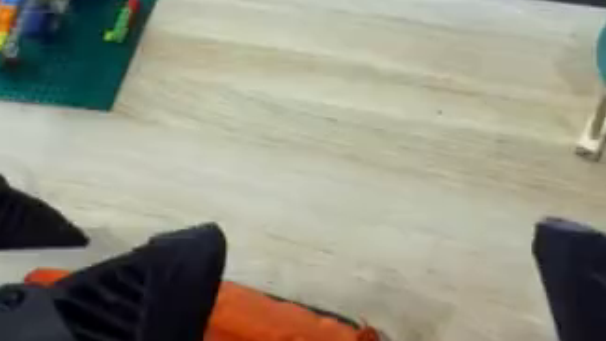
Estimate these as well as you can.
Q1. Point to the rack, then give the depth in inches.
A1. No rack in view

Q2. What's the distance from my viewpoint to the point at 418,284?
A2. About 18.5 in

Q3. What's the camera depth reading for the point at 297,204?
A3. About 20.5 in

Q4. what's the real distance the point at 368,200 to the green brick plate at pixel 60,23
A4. About 13.6 in

